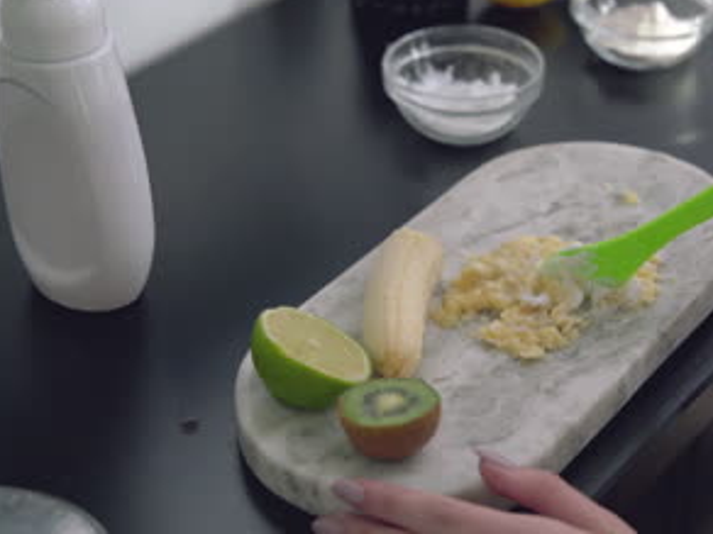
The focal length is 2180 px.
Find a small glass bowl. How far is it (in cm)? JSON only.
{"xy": [462, 81], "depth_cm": 121.1}
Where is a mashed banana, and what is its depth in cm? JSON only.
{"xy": [533, 298], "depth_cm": 100.3}
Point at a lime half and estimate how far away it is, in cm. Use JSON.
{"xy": [306, 357], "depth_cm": 93.5}
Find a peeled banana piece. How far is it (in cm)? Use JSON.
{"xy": [401, 301], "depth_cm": 97.6}
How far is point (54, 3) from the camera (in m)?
0.94
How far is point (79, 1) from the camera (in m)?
0.94
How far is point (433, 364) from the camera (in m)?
0.97
